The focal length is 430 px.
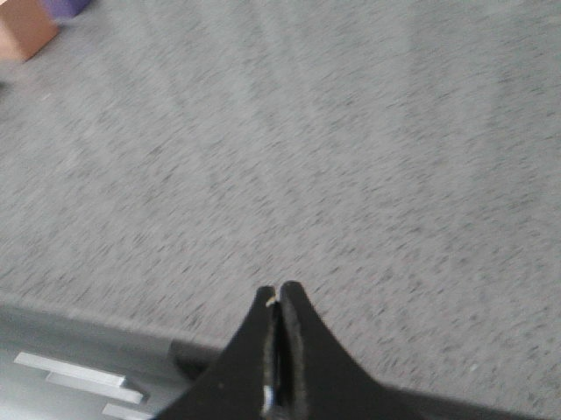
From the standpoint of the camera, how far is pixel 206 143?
36.4cm

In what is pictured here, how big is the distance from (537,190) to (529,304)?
0.083 meters

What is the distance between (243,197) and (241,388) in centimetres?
25.3

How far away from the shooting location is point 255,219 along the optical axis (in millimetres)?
304

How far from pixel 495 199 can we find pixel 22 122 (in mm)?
429

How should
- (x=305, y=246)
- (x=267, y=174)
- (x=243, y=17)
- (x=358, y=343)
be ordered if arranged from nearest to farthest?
(x=358, y=343) → (x=305, y=246) → (x=267, y=174) → (x=243, y=17)

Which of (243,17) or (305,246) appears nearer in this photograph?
(305,246)

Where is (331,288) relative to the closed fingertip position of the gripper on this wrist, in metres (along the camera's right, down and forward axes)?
(0.030, 0.021, 0.144)

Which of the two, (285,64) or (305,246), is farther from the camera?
(285,64)

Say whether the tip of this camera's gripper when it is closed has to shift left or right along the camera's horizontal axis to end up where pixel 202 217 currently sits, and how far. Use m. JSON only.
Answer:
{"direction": "left", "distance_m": 0.058}

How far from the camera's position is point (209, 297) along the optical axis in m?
0.271

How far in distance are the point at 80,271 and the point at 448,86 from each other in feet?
1.037

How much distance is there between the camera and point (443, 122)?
13.02 inches

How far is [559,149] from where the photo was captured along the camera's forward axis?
296 millimetres

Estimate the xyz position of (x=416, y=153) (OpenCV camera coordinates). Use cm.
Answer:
(10.2, -3.4, 31.6)

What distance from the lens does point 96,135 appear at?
0.397 m

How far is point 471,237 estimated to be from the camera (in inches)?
10.45

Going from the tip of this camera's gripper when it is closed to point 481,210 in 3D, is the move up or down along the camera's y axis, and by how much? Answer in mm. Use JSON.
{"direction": "up", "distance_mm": 25}

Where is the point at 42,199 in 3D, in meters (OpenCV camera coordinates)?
(-0.191, 0.000, 0.355)

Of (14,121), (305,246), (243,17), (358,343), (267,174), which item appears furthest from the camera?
(243,17)

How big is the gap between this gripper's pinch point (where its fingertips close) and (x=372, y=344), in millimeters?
136

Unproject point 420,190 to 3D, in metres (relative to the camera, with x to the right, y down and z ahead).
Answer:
(0.097, -0.006, 0.295)

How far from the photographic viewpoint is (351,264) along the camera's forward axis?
0.879ft

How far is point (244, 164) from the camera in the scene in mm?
340

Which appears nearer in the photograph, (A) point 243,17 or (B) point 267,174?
(B) point 267,174

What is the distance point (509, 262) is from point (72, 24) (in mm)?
555

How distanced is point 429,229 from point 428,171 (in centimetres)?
5.0
